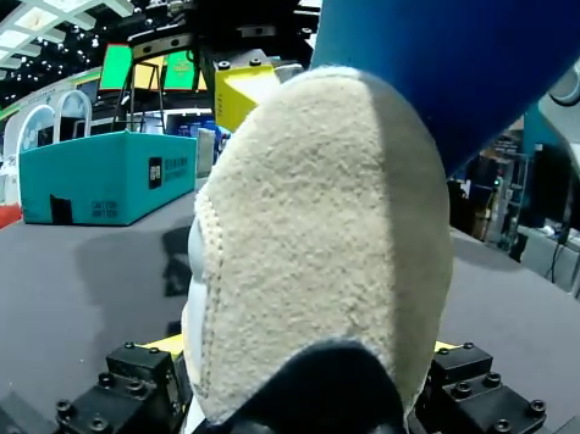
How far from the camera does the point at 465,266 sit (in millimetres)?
276

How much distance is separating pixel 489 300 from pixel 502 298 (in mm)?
25

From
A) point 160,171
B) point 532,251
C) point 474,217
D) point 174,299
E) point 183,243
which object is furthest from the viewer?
point 474,217

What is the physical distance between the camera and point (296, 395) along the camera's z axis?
0.040 meters

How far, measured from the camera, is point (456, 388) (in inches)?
1.89

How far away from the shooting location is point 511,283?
0.227 meters

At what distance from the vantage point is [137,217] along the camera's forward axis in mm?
359

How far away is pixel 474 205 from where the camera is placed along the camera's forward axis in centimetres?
260.2

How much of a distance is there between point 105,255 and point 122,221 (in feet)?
0.365

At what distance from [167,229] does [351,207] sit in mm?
338

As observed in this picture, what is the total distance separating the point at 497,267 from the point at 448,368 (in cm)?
33.9

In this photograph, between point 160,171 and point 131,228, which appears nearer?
point 131,228

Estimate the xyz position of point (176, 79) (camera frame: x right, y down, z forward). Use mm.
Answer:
(-2823, -3416, 5280)

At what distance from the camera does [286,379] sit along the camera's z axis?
0.041m

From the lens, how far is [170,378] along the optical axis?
64 mm

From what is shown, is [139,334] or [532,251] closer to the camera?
[139,334]

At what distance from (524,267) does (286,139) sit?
1.487 feet

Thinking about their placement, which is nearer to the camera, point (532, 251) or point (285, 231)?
point (285, 231)

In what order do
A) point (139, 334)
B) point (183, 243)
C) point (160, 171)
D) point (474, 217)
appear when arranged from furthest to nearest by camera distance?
point (474, 217) > point (160, 171) > point (183, 243) > point (139, 334)

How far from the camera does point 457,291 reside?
20.6 cm

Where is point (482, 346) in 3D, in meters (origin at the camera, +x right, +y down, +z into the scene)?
(0.134, 0.088, 0.126)

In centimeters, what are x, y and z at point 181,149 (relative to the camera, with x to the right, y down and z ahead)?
(-24.7, -15.7, 53.9)

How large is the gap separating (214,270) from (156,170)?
0.447 metres
